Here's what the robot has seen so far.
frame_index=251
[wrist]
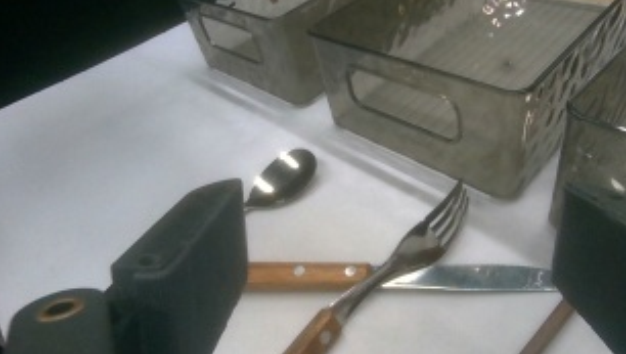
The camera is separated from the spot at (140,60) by 49.6cm.
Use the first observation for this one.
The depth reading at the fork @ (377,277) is 22.2cm.
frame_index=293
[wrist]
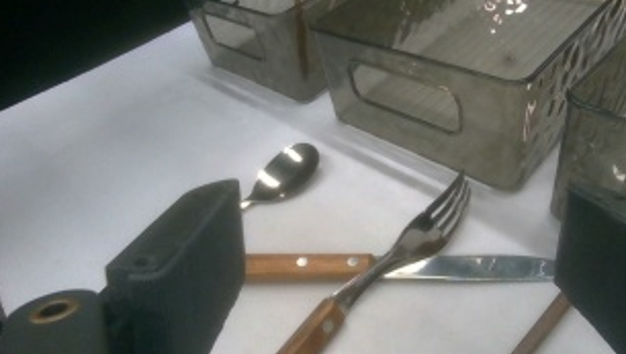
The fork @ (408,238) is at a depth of 22.3cm.
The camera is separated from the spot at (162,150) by 36.5cm.
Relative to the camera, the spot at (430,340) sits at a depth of 19.8cm.
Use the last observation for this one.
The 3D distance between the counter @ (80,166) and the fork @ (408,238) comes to 28.0cm.
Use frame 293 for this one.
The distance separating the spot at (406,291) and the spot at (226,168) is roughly 16.6cm.
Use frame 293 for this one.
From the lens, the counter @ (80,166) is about 37.5cm away.
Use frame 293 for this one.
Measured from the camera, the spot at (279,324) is 22.5cm away.
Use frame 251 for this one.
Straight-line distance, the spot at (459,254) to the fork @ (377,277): 4.6cm.
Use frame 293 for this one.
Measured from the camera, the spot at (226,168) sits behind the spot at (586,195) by 24.5cm.
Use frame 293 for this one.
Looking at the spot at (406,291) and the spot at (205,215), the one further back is the spot at (406,291).
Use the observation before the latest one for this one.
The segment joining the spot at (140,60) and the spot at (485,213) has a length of 40.5cm.
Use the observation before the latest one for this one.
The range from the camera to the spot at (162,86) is 44.2cm.
